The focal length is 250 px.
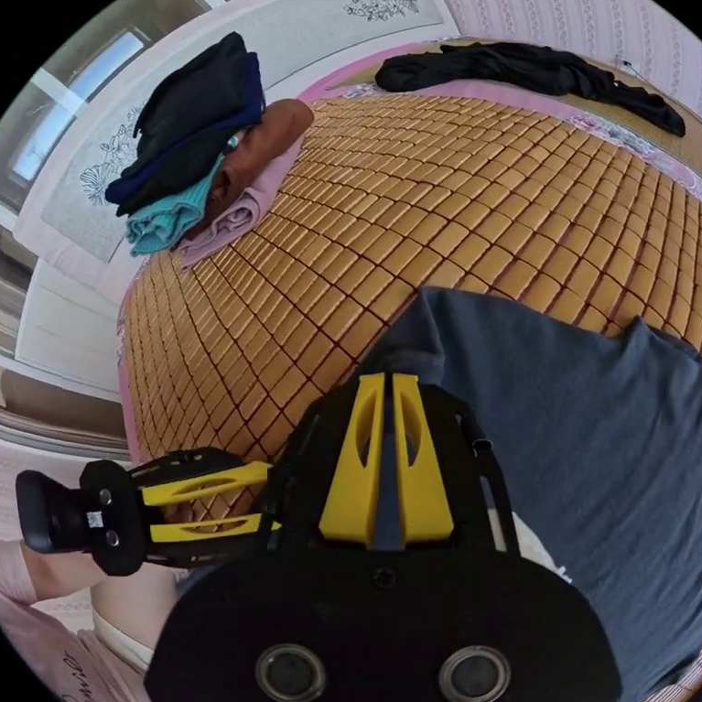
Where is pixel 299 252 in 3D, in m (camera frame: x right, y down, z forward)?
(-0.062, -0.115, 0.289)

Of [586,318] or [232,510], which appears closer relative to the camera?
[586,318]

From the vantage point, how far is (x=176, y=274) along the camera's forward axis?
0.45 m

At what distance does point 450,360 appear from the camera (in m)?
0.17

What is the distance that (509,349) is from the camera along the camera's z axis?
0.16 meters

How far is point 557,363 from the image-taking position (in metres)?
0.14

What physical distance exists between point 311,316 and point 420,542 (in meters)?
0.22

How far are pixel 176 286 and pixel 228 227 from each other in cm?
16.1

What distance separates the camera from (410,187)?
0.860ft

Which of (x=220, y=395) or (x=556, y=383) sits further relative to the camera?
(x=220, y=395)

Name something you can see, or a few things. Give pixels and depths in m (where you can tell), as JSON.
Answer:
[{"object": "dark garment", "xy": [531, 70]}, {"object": "bamboo mat", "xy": [459, 202], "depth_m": 0.226}]

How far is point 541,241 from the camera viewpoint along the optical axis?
17.9cm

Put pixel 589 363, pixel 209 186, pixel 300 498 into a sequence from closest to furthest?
1. pixel 300 498
2. pixel 589 363
3. pixel 209 186

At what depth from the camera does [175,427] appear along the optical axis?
0.29 meters

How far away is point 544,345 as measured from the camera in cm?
15.0

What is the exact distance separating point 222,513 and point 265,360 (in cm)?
16.7

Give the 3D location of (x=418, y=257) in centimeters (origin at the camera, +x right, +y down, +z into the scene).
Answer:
(6.0, -8.6, 22.1)

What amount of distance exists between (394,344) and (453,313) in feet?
0.17
